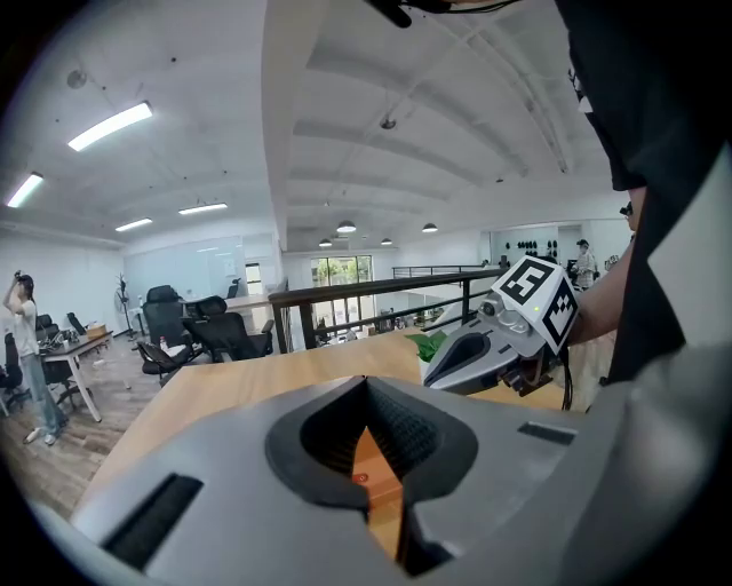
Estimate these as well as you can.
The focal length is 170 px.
[INFO] farther one between the surface at (283, 299) and the dark railing at (376, 285): The dark railing at (376, 285).
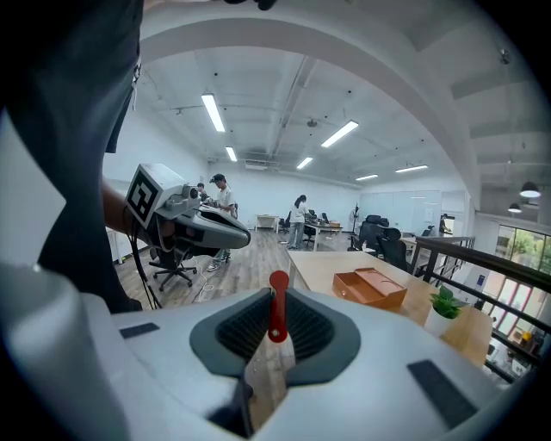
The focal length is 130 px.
[INFO] farther one between the box at (369, 288) and the surface at (369, 164): The surface at (369, 164).
